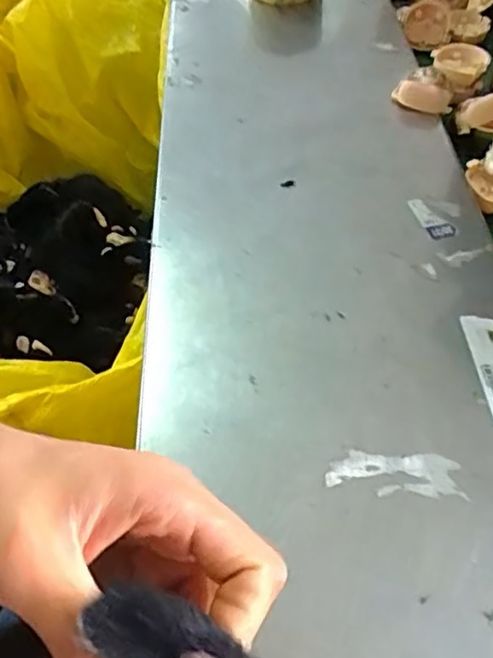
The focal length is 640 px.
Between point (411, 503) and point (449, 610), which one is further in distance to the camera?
point (411, 503)

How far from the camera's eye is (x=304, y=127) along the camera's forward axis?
1.772 feet

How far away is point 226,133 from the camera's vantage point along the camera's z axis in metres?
0.546

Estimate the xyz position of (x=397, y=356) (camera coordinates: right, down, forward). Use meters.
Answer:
(0.091, 0.017, 0.388)

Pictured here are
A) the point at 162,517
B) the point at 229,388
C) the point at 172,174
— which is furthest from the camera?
the point at 172,174

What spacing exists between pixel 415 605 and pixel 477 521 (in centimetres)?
5.5

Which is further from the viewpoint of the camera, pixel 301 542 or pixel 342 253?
pixel 342 253

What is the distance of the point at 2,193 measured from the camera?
2.942 feet

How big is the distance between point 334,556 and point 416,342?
5.69 inches

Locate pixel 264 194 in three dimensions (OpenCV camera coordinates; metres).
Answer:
(0.014, -0.104, 0.495)

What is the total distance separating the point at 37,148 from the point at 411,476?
0.827m

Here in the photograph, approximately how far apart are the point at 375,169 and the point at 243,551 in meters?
0.377

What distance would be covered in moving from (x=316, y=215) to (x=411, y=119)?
6.34 inches

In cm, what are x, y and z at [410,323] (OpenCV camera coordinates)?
(10.3, -0.4, 40.3)

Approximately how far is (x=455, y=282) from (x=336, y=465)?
158mm

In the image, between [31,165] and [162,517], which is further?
[31,165]

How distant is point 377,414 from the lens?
362mm

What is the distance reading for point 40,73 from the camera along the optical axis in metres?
0.876

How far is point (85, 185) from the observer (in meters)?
0.879

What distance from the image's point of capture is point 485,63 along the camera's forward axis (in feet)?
1.911

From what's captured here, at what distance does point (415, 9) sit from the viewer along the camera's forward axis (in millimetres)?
671

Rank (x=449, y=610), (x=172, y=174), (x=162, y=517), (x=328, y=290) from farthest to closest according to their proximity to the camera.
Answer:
(x=172, y=174) > (x=328, y=290) > (x=449, y=610) > (x=162, y=517)

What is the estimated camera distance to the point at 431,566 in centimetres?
30.6
